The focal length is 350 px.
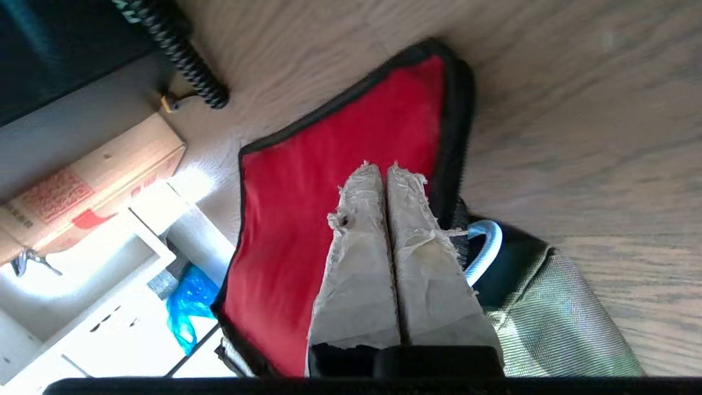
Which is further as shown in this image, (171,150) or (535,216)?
(171,150)

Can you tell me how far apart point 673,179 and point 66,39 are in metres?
0.374

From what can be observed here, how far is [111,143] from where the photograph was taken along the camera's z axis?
486 millimetres

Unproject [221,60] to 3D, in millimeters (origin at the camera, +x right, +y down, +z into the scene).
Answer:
(-114, -122, 307)

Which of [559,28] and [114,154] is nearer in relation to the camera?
[559,28]

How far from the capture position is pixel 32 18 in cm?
24.6

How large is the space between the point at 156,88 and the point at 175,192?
48.1cm

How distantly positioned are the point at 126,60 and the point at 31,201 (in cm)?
28.8

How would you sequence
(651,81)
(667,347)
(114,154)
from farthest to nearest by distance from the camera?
1. (114,154)
2. (667,347)
3. (651,81)

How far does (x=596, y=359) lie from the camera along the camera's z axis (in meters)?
0.204

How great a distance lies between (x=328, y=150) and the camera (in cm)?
26.7

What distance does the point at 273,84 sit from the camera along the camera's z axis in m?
0.279

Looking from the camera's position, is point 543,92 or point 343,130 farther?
point 343,130

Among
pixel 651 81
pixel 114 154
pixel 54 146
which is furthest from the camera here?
pixel 114 154

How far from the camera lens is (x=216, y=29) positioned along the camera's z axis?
0.923 feet

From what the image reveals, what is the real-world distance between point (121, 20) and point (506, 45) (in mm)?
289

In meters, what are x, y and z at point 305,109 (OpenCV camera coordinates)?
(-0.037, -0.071, 0.275)

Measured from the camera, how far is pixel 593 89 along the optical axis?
0.140m

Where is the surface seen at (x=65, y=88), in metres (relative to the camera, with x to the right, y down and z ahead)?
(-0.211, -0.083, 0.259)

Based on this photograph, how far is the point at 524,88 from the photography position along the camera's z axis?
0.514ft

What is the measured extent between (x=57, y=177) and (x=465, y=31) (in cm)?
52.3

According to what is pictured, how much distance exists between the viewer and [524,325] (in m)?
0.189

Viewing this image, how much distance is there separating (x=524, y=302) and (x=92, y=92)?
35.1cm
